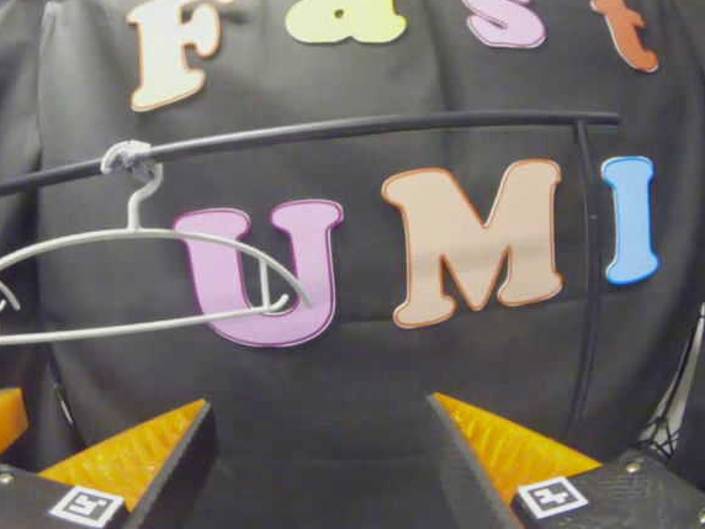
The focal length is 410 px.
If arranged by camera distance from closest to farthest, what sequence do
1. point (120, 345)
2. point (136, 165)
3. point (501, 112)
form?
point (136, 165)
point (501, 112)
point (120, 345)

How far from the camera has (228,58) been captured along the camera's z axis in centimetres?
65.3

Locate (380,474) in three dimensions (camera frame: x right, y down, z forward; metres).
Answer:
(0.068, 0.491, 0.708)

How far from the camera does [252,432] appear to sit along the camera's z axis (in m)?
0.70

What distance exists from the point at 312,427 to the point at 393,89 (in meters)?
0.75

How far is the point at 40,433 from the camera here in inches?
21.02

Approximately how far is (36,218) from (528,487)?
84.4cm

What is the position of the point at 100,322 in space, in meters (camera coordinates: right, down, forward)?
(-0.487, 0.137, 0.650)

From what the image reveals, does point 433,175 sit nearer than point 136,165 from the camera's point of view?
No

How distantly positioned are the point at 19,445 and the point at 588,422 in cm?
123.3

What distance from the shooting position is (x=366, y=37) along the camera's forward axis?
66.1 centimetres

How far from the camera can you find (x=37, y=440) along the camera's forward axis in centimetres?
53.0

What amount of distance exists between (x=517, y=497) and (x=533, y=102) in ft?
2.63

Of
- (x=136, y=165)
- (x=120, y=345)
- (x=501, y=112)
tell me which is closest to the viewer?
(x=136, y=165)

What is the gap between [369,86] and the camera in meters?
0.67

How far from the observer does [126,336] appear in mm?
643

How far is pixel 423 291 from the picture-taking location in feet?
2.25

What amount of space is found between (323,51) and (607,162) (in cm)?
63.1

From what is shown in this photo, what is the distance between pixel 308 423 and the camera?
708 millimetres

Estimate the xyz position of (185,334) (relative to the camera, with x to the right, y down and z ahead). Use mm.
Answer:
(-305, 152, 673)

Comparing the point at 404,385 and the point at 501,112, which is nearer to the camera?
the point at 501,112

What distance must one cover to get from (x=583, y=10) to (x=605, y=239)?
654mm
